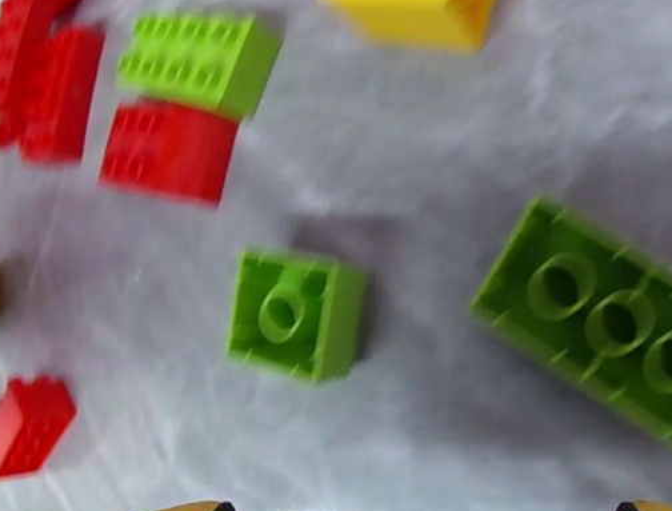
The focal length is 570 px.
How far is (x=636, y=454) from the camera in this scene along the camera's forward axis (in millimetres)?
124

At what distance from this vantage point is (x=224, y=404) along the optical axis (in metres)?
0.19

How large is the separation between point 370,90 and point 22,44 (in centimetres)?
18.5

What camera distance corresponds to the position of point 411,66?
0.538 feet

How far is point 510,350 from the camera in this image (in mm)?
143

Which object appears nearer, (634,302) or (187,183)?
(634,302)

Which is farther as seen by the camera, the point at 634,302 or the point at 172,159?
the point at 172,159

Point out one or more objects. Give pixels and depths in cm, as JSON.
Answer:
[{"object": "small green brick", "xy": [295, 314], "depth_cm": 15.7}, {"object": "long green brick", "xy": [618, 320], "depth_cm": 11.4}]

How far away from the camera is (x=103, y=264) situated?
0.22 metres

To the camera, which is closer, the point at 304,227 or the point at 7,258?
the point at 304,227

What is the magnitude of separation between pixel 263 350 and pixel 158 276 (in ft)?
0.23

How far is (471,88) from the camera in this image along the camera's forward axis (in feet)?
0.51

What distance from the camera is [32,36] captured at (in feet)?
0.76

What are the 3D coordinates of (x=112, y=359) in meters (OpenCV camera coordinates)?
(-0.094, 0.042, 0.217)

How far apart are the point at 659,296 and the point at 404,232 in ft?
0.24

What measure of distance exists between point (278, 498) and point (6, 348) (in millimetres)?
192

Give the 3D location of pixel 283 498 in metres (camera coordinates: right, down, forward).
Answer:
(-0.019, 0.079, 0.173)

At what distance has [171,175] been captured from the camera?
0.18m
